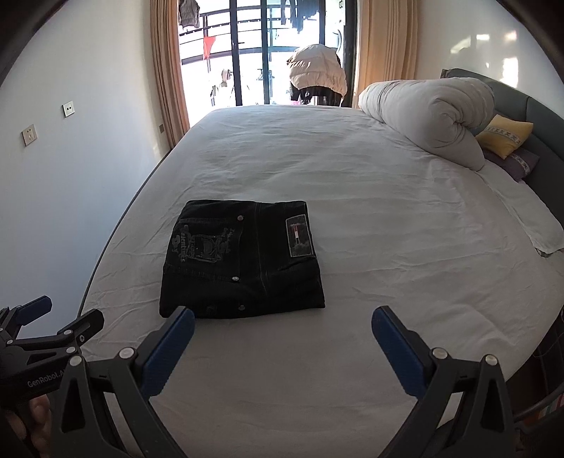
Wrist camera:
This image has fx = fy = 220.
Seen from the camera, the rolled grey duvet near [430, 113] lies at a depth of 66.3 centimetres.
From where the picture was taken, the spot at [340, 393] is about 21.5 centimetres away.
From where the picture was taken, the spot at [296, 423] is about 19.0 centimetres away.
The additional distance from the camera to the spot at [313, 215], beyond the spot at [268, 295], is 15.0 centimetres.
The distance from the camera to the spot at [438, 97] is 59.9 centimetres.
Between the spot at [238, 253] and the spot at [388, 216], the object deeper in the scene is the spot at [388, 216].
